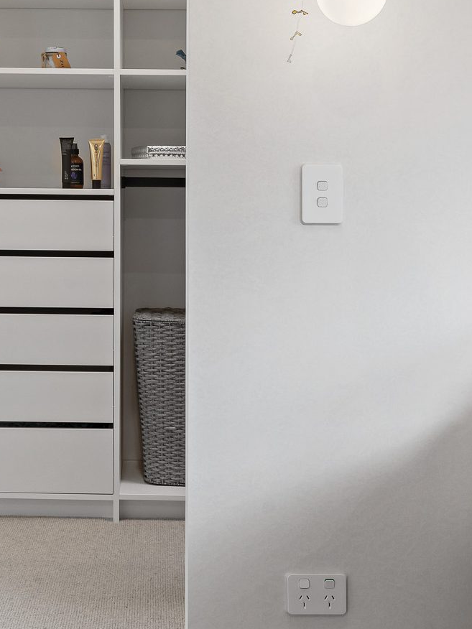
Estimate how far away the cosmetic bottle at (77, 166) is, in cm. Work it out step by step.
Edge pixels: (76, 144), (76, 188)
Actual span ~ 15.5 cm
Apparent span = 188 - 144 = 44 px
Focal length ~ 790 px
Depth = focal length * actual span / apparent span = 790 * 15.5 / 44 = 278.3 cm
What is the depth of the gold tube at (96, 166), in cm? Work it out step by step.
Edge pixels: (97, 138), (97, 188)
Actual span ~ 17.4 cm
Apparent span = 188 - 138 = 50 px
Depth = focal length * actual span / apparent span = 790 * 17.4 / 50 = 274.9 cm
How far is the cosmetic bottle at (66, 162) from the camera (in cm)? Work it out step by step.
Edge pixels: (66, 137), (69, 188)
Actual span ~ 17.7 cm
Apparent span = sqrt((69 - 66)**2 + (188 - 137)**2) = 51 px
Depth = focal length * actual span / apparent span = 790 * 17.7 / 51 = 274.2 cm
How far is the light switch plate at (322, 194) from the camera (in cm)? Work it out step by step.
Edge pixels: (322, 164), (322, 225)
Actual span ~ 11.5 cm
Apparent span = 225 - 164 = 61 px
Depth = focal length * actual span / apparent span = 790 * 11.5 / 61 = 148.9 cm
